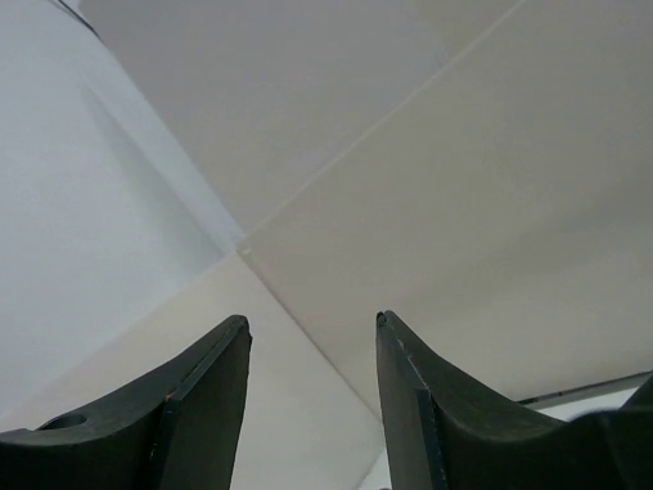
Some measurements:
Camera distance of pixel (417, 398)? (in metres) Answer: ~0.085 m
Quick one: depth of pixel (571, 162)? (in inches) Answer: ~27.8 in
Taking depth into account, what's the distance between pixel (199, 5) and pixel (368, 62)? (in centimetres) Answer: ~37.2 cm
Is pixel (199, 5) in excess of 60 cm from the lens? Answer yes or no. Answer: yes
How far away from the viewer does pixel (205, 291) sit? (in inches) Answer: ~43.0 in
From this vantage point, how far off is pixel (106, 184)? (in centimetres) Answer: ~111.8 cm
